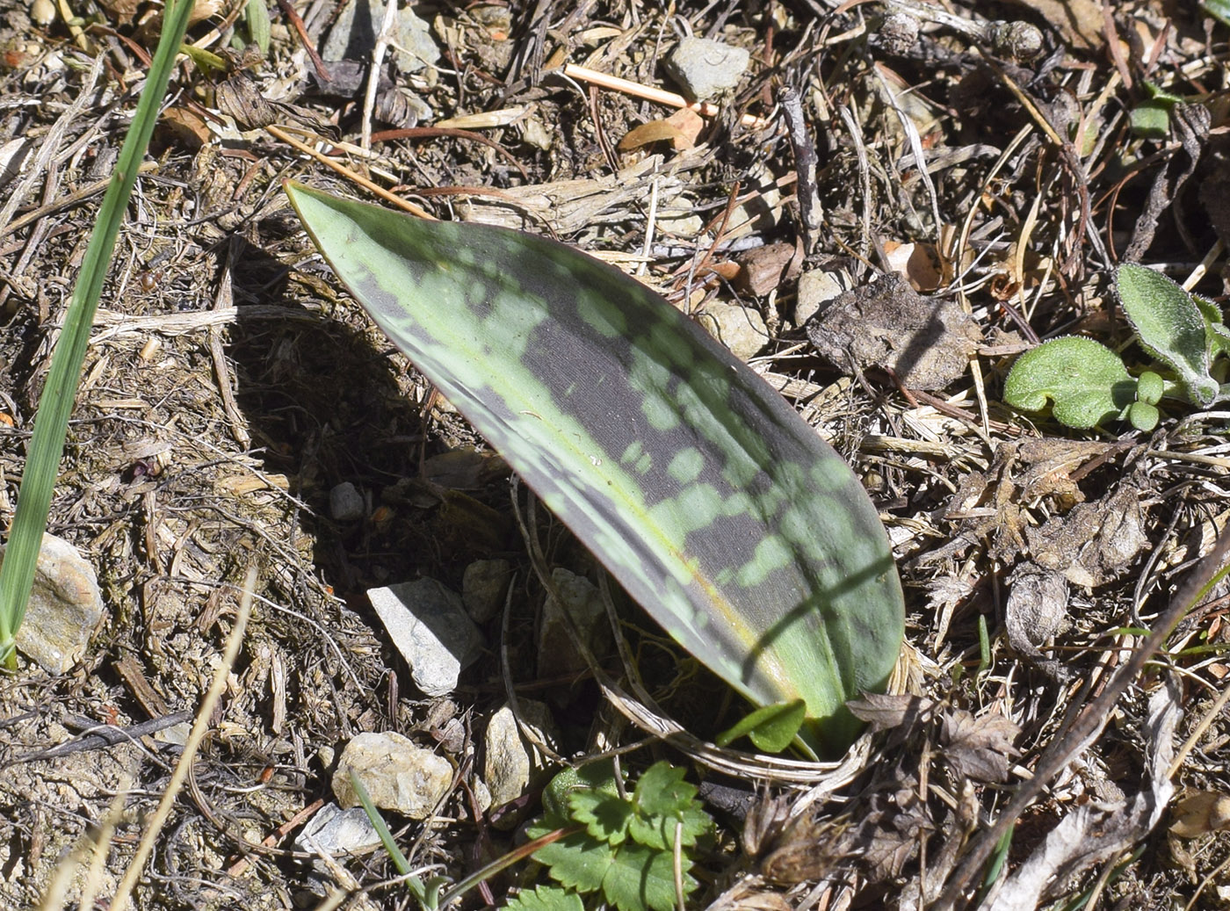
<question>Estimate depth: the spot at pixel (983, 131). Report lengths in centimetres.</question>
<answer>Its depth is about 21.0cm.</answer>
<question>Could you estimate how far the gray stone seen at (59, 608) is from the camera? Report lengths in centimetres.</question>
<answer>The depth is 16.3cm.</answer>
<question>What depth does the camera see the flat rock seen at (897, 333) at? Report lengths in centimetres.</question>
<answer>I'd estimate 18.7cm.</answer>
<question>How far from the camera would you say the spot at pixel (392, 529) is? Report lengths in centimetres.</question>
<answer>Looks like 17.8cm.</answer>
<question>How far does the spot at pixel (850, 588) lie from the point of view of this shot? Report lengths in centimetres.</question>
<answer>Its depth is about 15.1cm.</answer>
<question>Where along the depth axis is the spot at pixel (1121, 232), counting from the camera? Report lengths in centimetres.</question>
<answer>The spot at pixel (1121, 232) sits about 20.2cm away.</answer>
